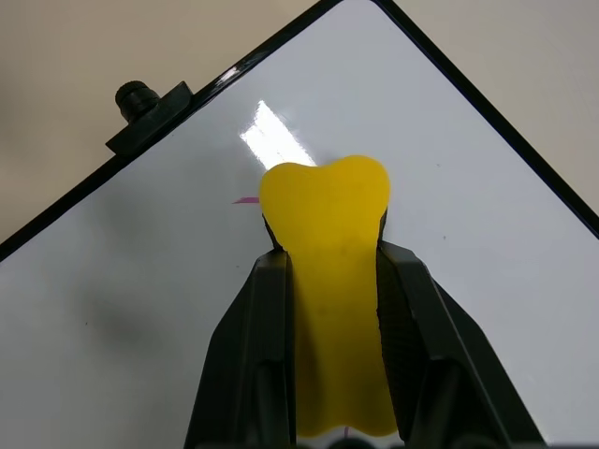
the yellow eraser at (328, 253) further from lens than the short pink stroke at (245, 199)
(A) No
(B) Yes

A

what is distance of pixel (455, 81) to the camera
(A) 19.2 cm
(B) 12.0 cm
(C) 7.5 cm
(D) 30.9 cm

B

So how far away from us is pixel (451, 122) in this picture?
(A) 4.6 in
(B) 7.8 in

A

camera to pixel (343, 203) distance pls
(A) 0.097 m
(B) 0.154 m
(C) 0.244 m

A

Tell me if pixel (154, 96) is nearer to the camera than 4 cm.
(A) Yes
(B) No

B

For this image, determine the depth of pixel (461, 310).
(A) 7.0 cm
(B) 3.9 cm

A

